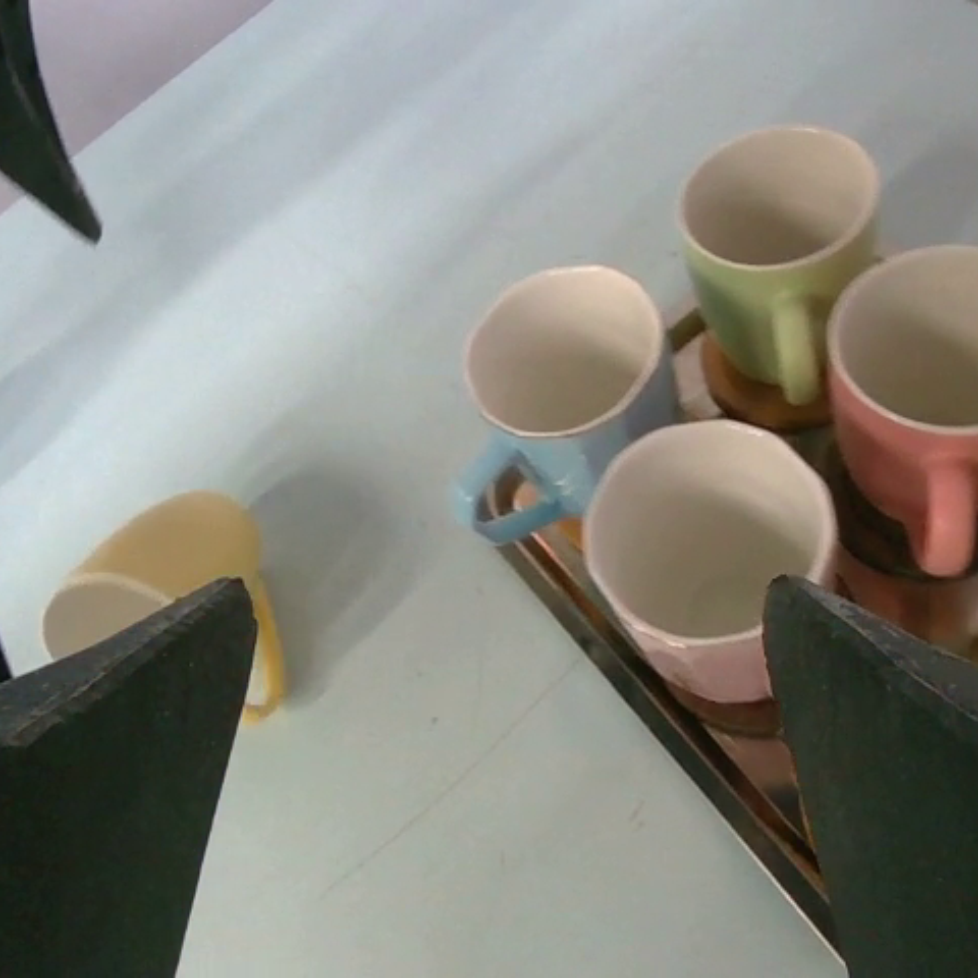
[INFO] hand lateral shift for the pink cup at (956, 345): Right: 16.9 centimetres
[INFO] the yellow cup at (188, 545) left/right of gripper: Left
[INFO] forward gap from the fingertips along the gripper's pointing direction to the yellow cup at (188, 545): 17.2 centimetres
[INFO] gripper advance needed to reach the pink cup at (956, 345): 17.1 centimetres
